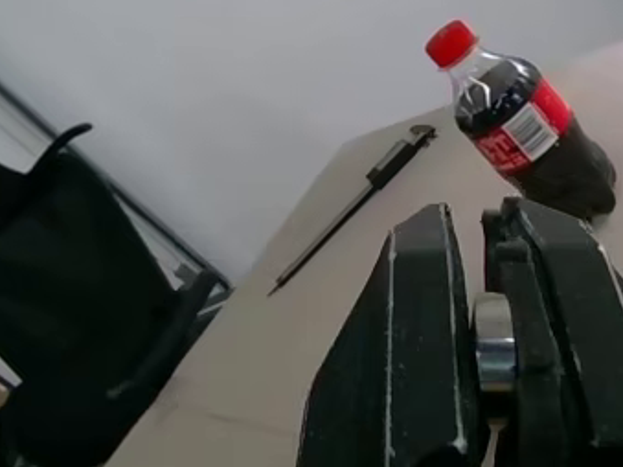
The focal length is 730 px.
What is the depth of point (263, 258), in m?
0.835
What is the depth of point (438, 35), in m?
0.429
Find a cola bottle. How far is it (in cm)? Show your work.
Location: (509, 109)
Endpoints: (440, 29), (597, 214)
Apparent size = √((597 - 440)² + (214 - 29)²) = 243 px
Actual size ≈ 14.8 cm
Distance from the camera = focal length · actual size / apparent size = 730 · 14.8 / 243 = 44.5 cm
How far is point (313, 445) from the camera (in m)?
0.062
